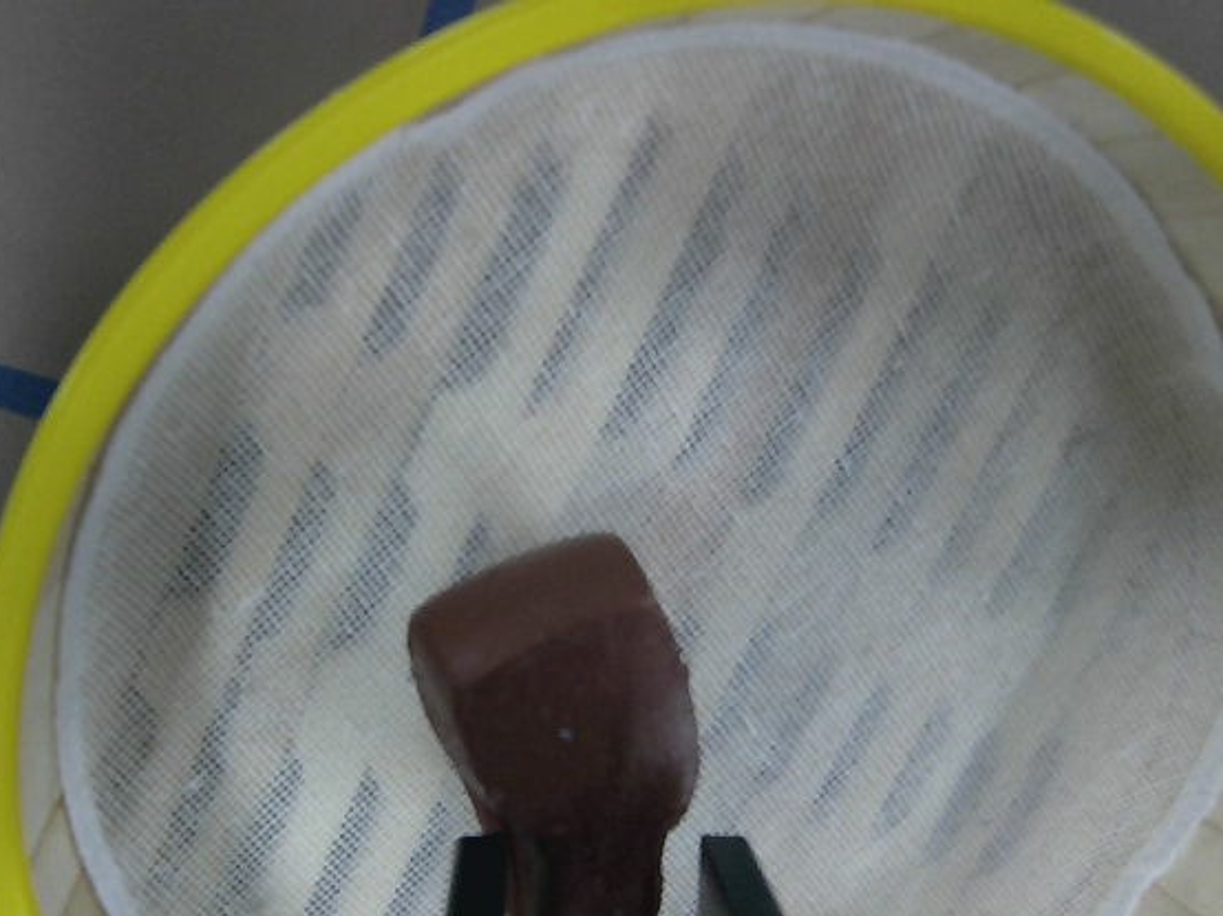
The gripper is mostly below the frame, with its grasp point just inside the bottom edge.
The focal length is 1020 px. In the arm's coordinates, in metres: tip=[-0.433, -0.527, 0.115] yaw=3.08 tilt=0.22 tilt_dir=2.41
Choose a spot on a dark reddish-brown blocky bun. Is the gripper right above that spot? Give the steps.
Dark reddish-brown blocky bun: pixel (564, 718)
Where the gripper would land: (601, 899)
Gap right in the picture ≈ -0.009 m
Gap up in the picture ≈ 0.038 m
Picture right, in the arm's axes = (cos(yaw), sin(yaw)) = (cos(3.08), sin(3.08)) = (-0.998, 0.062)
Picture up, in the arm's axes = (-sin(yaw), cos(yaw)) = (-0.062, -0.998)
Move = gap right × picture right + gap up × picture up = -0.009 × (-0.998, 0.062) + 0.038 × (-0.062, -0.998) = (0.007, -0.038) m
Goal = tip + move = (-0.433, -0.527) + (0.007, -0.038) = (-0.426, -0.565) m
Distance to move = √(0.007² + (-0.038)²) = 0.039 m
Lined up (within 0.02 m)? 0.039 ≥ 0.02, so no
